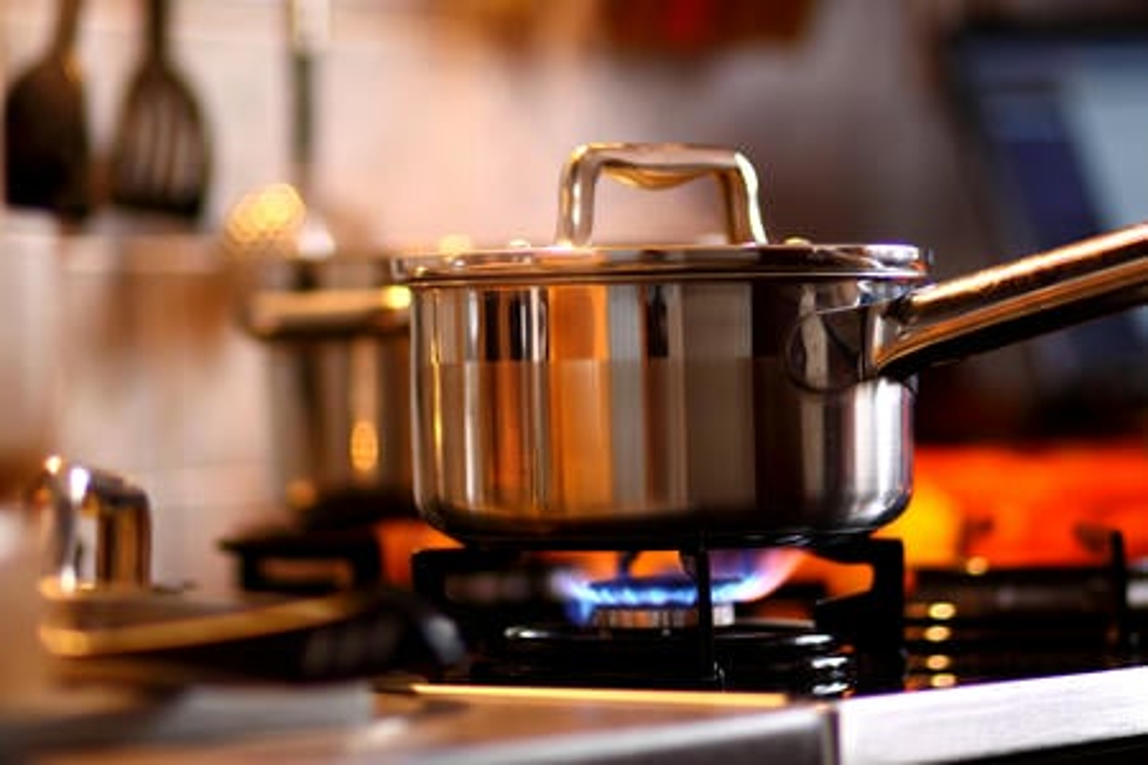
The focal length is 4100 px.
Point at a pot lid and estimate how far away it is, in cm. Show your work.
Pixel: (664, 256)
Edges: (399, 261), (919, 251)
Apparent size = sqrt((919 - 399)^2 + (261 - 251)^2) = 520 px
Actual size ≈ 17.3 cm
Distance from the camera = focal length * actual size / apparent size = 4100 * 17.3 / 520 = 136.4 cm
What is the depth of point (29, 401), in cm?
189.4
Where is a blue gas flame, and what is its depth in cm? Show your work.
Pixel: (677, 585)
Edges: (567, 600), (792, 569)
Apparent size = sqrt((792 - 567)^2 + (600 - 569)^2) = 227 px
Actual size ≈ 7.8 cm
Distance from the camera = focal length * actual size / apparent size = 4100 * 7.8 / 227 = 140.9 cm
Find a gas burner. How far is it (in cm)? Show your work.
Pixel: (672, 626)
Edges: (417, 590), (901, 636)
Apparent size = sqrt((901 - 417)^2 + (636 - 590)^2) = 486 px
Actual size ≈ 16.2 cm
Distance from the camera = focal length * actual size / apparent size = 4100 * 16.2 / 486 = 136.7 cm
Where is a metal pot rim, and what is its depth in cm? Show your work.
Pixel: (667, 261)
Edges: (396, 266), (922, 261)
Apparent size = sqrt((922 - 396)^2 + (266 - 261)^2) = 526 px
Actual size ≈ 17.1 cm
Distance from the camera = focal length * actual size / apparent size = 4100 * 17.1 / 526 = 133.3 cm
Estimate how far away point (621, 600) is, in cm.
139.5
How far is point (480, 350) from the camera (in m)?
1.354
